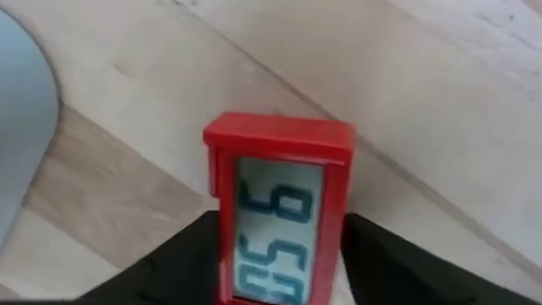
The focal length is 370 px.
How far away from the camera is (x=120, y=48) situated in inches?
3.16

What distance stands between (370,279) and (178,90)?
6.2 centimetres

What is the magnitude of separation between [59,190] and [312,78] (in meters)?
0.072

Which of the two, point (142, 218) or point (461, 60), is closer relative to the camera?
point (461, 60)

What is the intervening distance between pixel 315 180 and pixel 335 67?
0.078 ft

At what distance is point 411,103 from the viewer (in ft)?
0.262

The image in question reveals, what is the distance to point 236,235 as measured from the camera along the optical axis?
88 mm

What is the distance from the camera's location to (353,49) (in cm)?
7.7

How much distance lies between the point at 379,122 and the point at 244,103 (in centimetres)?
3.0

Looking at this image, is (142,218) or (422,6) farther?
(142,218)

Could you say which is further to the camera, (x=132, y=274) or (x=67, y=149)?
(x=67, y=149)

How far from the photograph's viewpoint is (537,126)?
8.0 centimetres

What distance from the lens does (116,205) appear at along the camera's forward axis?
0.315 feet

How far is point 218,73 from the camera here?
8.1 cm

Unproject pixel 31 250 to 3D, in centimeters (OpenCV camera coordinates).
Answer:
(-7.1, 2.9, 10.5)

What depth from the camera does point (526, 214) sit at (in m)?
0.088

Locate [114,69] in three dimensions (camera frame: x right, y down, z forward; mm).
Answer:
(-35, -19, 82)

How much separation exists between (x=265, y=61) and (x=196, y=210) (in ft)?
0.136

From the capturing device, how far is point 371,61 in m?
0.077

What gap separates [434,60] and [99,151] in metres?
0.079

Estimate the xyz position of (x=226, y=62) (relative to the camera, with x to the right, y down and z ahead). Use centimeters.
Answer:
(-1.0, -1.9, 8.0)
